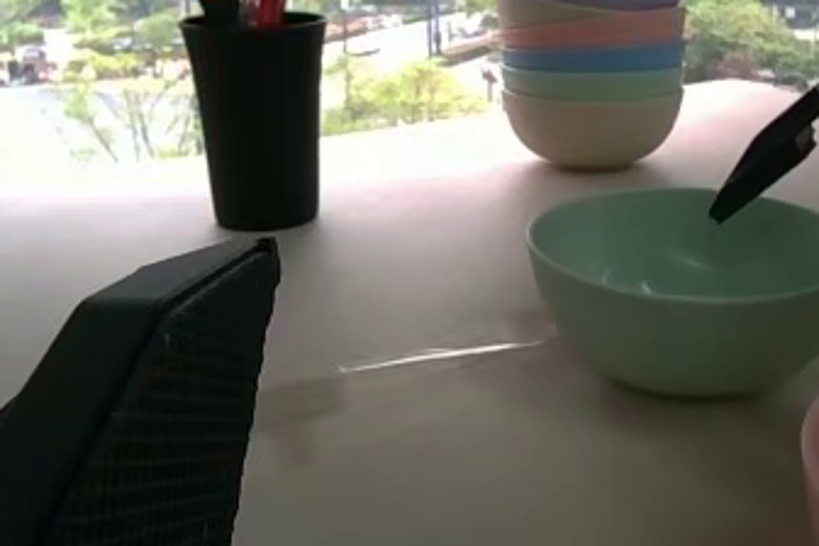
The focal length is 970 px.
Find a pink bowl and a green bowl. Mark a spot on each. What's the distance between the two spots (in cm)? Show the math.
Pink bowl: at (659, 25), depth ~ 63.5 cm
Green bowl: at (681, 305), depth ~ 32.3 cm
Difference in the image plane ~ 14.9 cm
Depth difference = 63.5 - 32.3 = 31.2 cm
Total distance = sqrt(difference in the image plane**2 + depth difference**2) = sqrt(14.9**2 + 31.2**2) = 34.6 cm
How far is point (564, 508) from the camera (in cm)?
29.2
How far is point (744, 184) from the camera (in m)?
0.41
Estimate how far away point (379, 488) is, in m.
0.30
